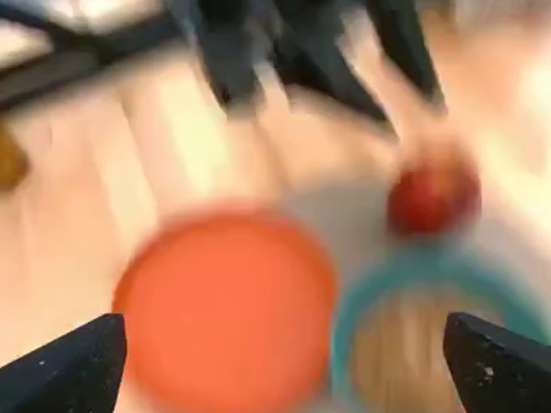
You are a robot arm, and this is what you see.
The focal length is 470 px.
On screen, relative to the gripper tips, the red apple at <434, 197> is higher.
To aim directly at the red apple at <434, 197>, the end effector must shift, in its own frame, down.
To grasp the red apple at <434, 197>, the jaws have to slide right.
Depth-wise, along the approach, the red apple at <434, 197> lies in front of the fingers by 25.7 centimeters.
